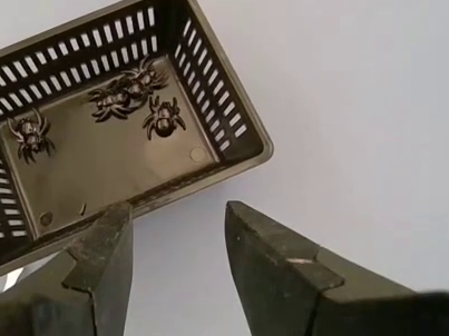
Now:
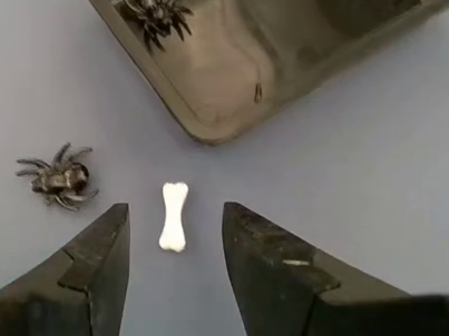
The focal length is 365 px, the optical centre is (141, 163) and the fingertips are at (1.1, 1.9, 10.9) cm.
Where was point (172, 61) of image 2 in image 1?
[37, 171]
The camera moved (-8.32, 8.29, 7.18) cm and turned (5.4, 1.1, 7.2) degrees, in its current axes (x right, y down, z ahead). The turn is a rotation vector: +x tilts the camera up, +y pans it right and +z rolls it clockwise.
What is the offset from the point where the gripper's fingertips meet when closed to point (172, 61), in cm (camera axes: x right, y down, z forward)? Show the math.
Match in image 1: (37, 171)
Lens distortion: small
Without the rotation = (37, 171) rotated by (-5.4, -1.1, -7.2) degrees = (33, 219)
Parallax in y = 219 − 61 = 158 px
Pixels from centre = 219 − 163 = 56 px
Depth = (focal length × move down − pixels from centre × move ahead) ÷ parallax = (365 × 8.29 − 56 × 7.18) ÷ 158 = (3025.85 − 402.08) ÷ 158 = 2623.77 ÷ 158 = 16.6 cm
Right of the camera = (x − centre x) × depth ÷ focal length = (172 − 141) × 16.6 ÷ 365 = 1.4 cm
Down from the camera = (y − centre y) × depth ÷ focal length = (61 − 163) × 16.6 ÷ 365 = -4.6 cm
Offset = (right, down, depth) − fingertips = (1.4, -4.6, 16.6) − (1.1, 1.9, 10.9) = (0.3, -6.5, 5.7) cm
Between the fingers? no
